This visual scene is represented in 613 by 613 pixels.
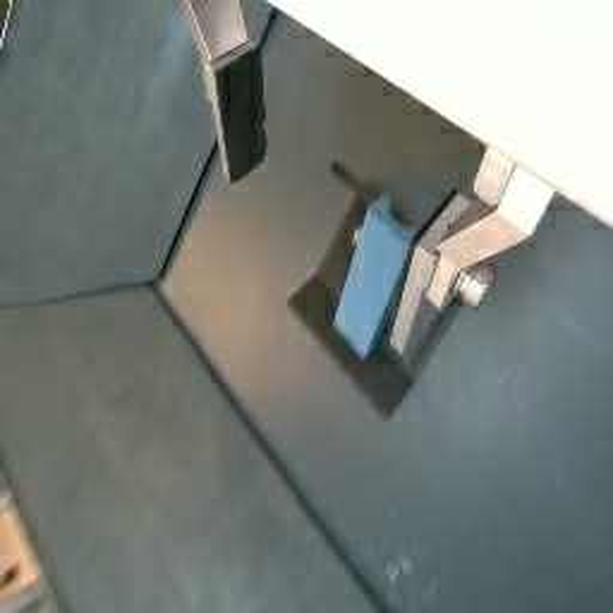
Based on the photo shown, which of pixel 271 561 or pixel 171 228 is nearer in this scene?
pixel 271 561

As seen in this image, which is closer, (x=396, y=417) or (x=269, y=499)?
(x=396, y=417)

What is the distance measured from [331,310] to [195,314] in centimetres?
18.4

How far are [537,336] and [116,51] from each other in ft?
1.439

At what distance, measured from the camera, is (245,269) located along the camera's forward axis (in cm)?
41.4

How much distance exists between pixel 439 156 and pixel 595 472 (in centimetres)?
21.8

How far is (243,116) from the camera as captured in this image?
0.143 m

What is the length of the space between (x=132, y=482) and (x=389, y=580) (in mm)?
260

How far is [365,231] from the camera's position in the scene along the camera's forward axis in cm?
27.4

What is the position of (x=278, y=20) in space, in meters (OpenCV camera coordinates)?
(-0.021, -0.226, 0.391)

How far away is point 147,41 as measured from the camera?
1.243ft

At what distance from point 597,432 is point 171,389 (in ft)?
1.283

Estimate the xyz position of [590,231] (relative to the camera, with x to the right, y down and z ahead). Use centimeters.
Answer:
(21.5, -4.2, 27.3)

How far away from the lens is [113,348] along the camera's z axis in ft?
1.427

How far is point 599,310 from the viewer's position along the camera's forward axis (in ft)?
0.891

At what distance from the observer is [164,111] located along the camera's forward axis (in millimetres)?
404

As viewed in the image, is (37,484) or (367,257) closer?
(367,257)

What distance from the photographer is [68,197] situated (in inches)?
16.51

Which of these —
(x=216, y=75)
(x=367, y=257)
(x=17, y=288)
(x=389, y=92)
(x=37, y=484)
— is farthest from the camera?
(x=17, y=288)

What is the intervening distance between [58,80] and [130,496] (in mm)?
326

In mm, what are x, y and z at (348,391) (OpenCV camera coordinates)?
(47, 62, 361)

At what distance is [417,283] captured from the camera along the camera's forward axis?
0.116 m

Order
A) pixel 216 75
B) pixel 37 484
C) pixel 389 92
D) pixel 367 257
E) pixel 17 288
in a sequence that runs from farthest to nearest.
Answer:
pixel 17 288
pixel 37 484
pixel 389 92
pixel 367 257
pixel 216 75
